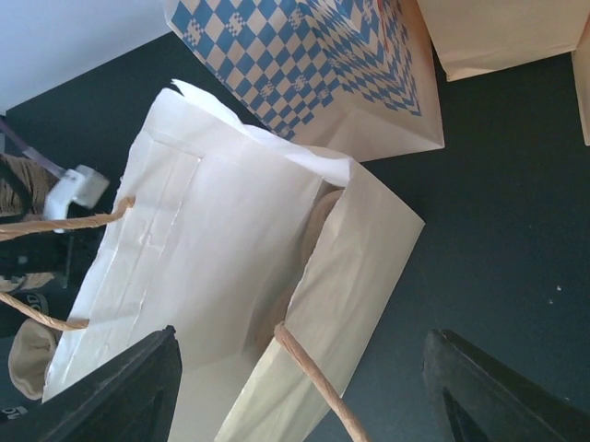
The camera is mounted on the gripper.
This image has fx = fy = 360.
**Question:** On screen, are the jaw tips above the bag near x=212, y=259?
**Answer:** no

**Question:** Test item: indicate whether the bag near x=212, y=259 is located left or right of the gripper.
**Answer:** left

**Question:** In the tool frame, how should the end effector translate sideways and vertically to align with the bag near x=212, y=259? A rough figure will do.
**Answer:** left: 7 centimeters, down: 8 centimeters

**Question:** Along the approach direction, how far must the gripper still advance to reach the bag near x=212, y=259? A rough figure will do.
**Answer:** roughly 17 centimeters

